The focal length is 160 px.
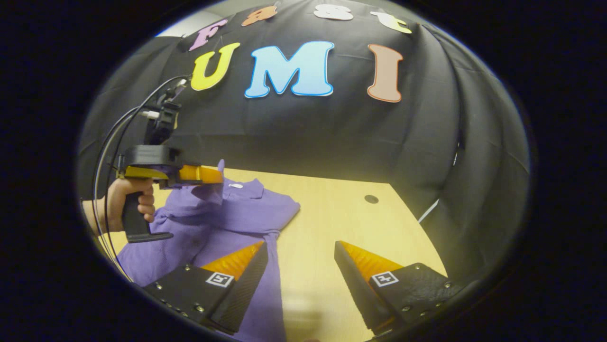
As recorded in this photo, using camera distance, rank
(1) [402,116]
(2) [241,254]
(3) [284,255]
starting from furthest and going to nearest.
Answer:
(1) [402,116] > (3) [284,255] > (2) [241,254]

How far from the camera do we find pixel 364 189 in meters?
0.573

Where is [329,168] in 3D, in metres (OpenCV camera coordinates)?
(0.103, -0.030, 0.629)

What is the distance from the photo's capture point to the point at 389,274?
0.065m

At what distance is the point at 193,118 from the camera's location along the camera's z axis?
57.6 centimetres

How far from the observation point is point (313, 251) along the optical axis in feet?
0.992

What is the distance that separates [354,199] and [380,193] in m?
0.136

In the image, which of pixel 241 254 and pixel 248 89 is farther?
pixel 248 89

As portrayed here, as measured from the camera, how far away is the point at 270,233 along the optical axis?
0.314 meters

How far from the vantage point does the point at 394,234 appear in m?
0.342

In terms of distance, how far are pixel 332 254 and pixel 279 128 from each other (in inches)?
20.21

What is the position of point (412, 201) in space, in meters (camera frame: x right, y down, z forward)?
(0.505, 0.138, 0.577)

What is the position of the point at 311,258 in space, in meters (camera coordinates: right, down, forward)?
(0.016, 0.203, 0.285)

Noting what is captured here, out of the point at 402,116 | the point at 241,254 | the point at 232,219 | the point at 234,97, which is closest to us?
the point at 241,254

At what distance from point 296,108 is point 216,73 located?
0.476 m

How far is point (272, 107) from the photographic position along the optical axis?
525 mm

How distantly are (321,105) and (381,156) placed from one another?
0.335 m

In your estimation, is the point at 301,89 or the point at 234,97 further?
the point at 234,97

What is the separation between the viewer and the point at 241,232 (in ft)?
1.043

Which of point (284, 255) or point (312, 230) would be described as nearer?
point (284, 255)

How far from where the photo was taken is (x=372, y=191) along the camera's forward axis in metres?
0.557

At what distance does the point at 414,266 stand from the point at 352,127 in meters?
0.553

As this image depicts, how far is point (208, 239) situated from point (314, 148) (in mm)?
502
